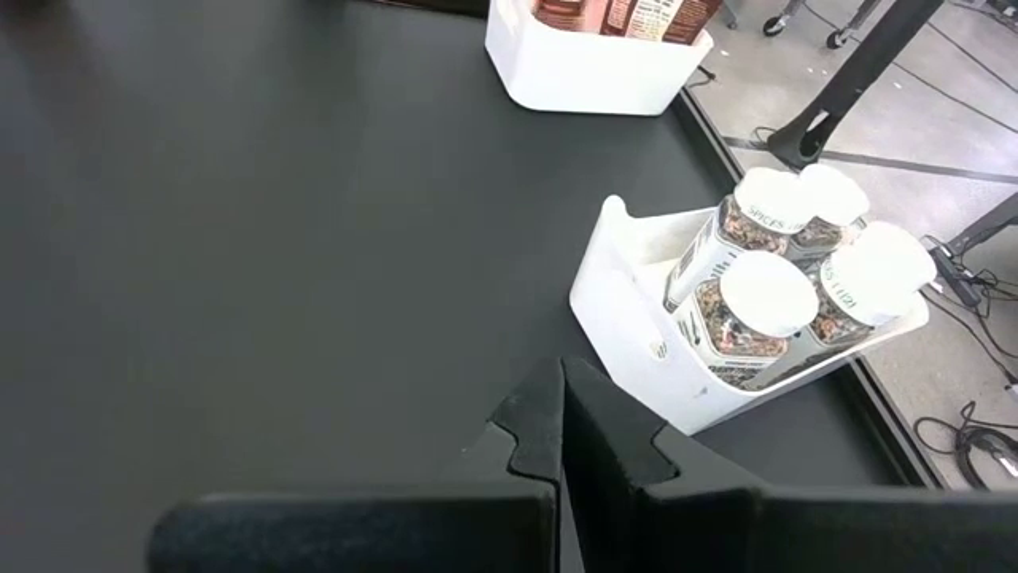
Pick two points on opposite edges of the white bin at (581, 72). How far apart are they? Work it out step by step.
Physical span ≈ 20.1 cm
Edges: (486, 47), (685, 81)
Span in pixels = √((685 − 486)² + (81 − 47)²) = 202 px
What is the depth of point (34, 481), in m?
0.22
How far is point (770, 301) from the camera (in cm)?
24.8
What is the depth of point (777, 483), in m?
0.32
